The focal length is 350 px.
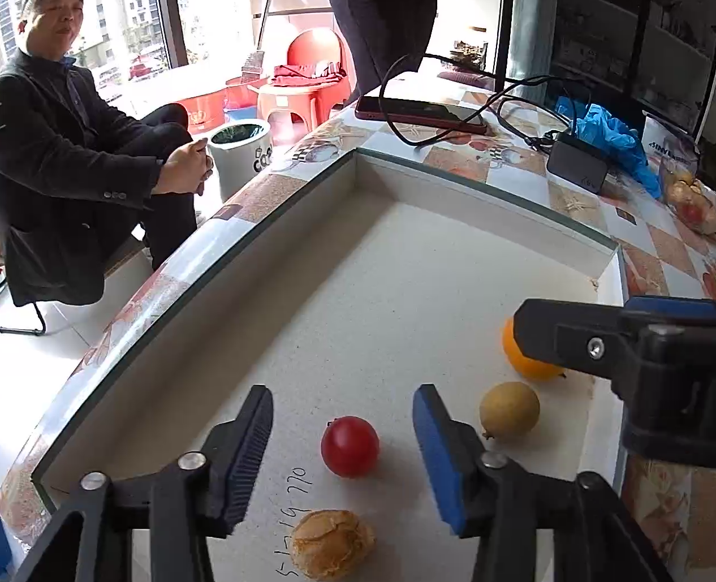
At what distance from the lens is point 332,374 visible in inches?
6.24

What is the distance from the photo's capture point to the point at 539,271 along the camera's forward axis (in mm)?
209

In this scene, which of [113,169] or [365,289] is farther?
[113,169]

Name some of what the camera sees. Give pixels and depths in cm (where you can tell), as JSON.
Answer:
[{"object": "wrinkled tan fruit", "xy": [332, 544], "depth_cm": 9.0}, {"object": "yellow-brown round fruit", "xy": [510, 410], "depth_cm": 12.4}, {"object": "red fruit", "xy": [349, 447], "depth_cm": 11.4}, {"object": "orange", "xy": [523, 365]}, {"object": "large white tray", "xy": [407, 283], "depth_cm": 19.9}]

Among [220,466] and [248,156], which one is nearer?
[220,466]

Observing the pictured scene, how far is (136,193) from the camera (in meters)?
0.527

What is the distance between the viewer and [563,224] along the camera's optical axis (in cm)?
20.1

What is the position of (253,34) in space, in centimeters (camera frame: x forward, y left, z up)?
(151.9, 57.0, 146.8)

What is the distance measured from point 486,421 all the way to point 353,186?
0.630 ft

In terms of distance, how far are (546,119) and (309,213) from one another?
460 mm

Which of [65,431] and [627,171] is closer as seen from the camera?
[65,431]

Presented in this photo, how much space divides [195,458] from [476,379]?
13.1cm

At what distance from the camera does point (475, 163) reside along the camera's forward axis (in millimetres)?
311

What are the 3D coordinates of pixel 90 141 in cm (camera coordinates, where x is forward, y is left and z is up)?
(56.9, 60.7, 35.5)

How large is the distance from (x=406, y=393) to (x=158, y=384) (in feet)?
0.384

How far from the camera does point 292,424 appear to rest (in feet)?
0.462

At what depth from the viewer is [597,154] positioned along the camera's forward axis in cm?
27.5

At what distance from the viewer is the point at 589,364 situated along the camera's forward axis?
72mm
